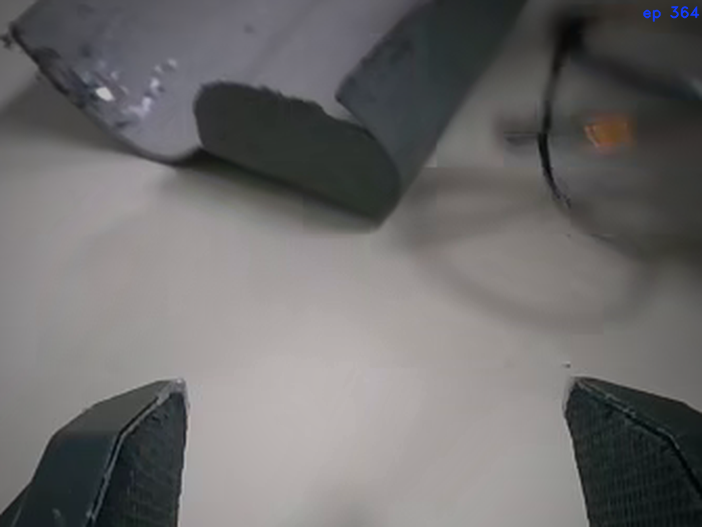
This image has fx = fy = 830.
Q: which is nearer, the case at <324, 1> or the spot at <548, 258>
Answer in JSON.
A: {"value": "spot at <548, 258>"}
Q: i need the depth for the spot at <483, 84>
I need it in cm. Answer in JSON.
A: {"value_cm": 24.8}
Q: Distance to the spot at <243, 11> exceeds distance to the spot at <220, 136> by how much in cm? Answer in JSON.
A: {"value_cm": 5.1}
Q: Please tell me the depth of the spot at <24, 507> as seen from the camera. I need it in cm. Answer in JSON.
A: {"value_cm": 6.7}
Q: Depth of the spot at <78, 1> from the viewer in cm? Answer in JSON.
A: {"value_cm": 24.6}
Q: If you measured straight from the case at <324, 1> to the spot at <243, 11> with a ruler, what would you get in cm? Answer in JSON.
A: {"value_cm": 2.9}
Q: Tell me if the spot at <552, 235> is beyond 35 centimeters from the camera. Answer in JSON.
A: {"value": false}
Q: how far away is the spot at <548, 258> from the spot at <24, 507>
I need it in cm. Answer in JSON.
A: {"value_cm": 15.7}
